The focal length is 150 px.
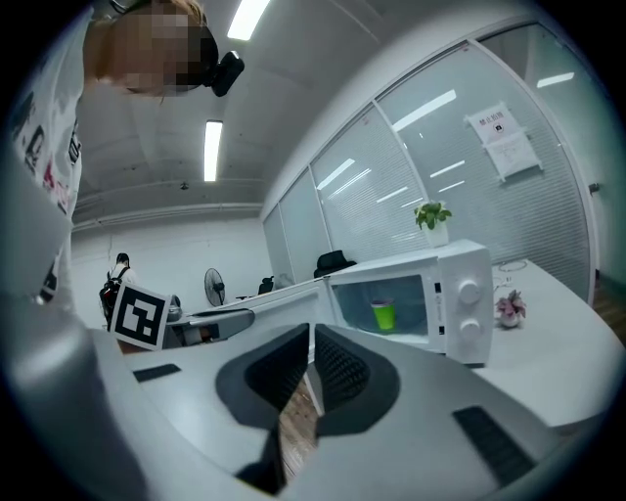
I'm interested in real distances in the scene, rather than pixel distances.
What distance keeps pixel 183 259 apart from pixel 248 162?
258.1cm

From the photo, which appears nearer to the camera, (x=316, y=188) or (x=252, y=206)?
(x=316, y=188)

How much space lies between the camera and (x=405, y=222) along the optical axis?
1.028 meters

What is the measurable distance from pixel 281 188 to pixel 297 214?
0.705 metres

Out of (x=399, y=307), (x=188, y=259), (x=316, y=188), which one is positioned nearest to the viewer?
(x=399, y=307)

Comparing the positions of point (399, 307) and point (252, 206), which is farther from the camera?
point (252, 206)

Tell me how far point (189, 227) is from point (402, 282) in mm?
3969

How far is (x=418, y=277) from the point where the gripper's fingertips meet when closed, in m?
0.363

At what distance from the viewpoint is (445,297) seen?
0.759ft

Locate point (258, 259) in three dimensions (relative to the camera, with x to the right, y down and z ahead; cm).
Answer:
(-134.2, 20.5, 329.5)

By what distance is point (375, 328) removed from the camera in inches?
16.46

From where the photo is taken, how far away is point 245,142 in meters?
2.331

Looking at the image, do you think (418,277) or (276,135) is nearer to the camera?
(418,277)

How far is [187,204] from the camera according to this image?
8.621 feet

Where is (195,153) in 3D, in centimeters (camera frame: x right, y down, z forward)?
(-230.5, -186.4, 201.8)

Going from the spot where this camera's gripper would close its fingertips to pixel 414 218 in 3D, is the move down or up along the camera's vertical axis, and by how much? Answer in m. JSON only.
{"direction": "up", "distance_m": 0.295}

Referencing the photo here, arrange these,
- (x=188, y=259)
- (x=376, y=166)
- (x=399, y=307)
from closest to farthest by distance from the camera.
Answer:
1. (x=399, y=307)
2. (x=376, y=166)
3. (x=188, y=259)

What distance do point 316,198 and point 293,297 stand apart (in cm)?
159.8

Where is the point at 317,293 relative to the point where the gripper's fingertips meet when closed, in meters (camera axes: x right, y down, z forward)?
(0.010, 0.080, 0.348)

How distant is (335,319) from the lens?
475 millimetres

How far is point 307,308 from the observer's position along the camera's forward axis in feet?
1.417

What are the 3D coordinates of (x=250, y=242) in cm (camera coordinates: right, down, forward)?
(-154.2, -20.9, 329.8)

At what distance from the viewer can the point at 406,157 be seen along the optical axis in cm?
91.8

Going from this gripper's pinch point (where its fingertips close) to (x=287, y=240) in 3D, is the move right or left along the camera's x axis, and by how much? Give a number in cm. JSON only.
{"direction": "left", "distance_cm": 50.4}

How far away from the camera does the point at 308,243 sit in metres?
2.054

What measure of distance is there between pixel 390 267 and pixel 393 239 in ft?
3.035

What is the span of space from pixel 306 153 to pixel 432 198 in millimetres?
1657
